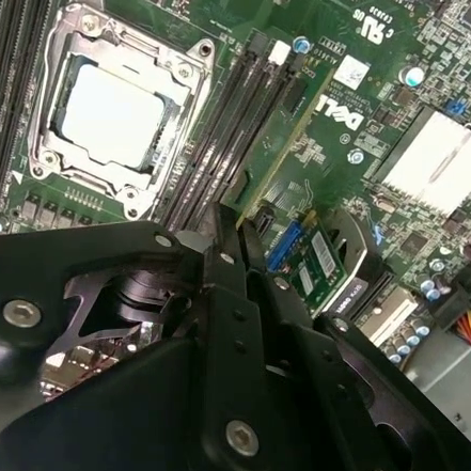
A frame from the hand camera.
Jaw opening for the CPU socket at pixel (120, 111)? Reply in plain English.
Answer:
The CPU socket at pixel (120, 111) has a width of 7.7 centimetres.
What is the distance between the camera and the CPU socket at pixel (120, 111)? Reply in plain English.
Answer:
In camera coordinates, the CPU socket at pixel (120, 111) has a depth of 20.7 centimetres.
